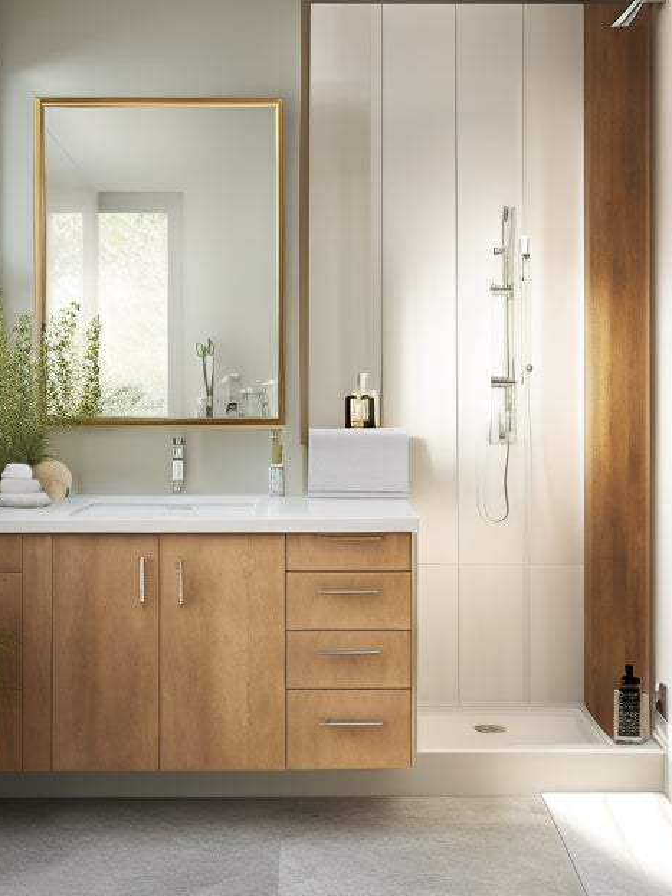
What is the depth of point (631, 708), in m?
3.59
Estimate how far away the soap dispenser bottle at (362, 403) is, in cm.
398.2
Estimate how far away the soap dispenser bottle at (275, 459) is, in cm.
399.6
